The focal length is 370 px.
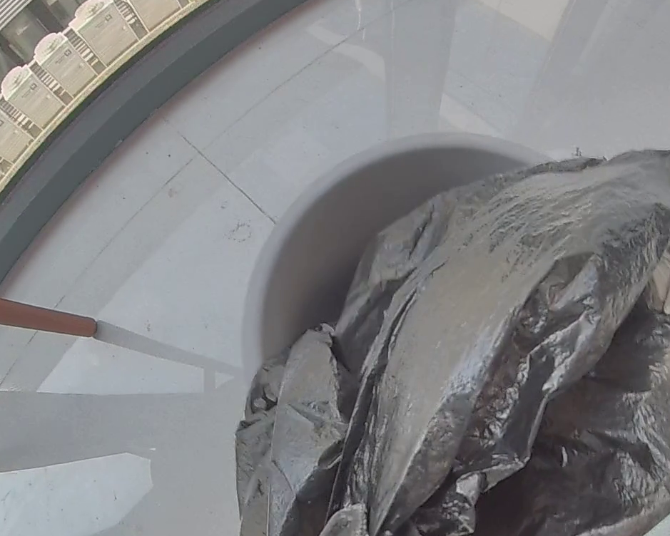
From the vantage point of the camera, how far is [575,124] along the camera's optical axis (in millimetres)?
476

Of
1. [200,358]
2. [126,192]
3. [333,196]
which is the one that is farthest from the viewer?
[126,192]

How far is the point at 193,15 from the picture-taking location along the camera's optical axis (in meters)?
0.573

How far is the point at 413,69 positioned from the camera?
53.6cm

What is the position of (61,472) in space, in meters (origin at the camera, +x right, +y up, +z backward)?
(-0.397, -0.273, -0.408)

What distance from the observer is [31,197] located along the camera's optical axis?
497mm

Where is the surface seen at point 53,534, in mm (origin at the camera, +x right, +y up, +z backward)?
(-423, -368, -379)

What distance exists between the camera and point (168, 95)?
57.1 cm

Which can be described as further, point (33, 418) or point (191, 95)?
point (191, 95)

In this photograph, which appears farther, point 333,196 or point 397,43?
point 397,43

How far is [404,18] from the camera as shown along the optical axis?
0.580m

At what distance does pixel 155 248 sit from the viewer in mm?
492

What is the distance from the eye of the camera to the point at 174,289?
18.42 inches

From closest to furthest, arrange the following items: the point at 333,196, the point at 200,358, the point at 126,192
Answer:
the point at 333,196 → the point at 200,358 → the point at 126,192

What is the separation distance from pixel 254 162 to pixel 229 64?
0.729 ft

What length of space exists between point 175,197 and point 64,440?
382mm

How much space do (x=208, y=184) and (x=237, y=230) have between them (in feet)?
0.295

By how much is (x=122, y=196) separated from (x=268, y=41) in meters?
0.351

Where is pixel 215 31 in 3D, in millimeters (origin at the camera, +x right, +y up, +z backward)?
(-196, 391, -552)

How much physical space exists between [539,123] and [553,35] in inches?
8.94

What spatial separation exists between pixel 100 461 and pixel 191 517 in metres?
0.152

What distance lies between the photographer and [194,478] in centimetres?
38.6

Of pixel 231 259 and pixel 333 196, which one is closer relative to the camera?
pixel 333 196
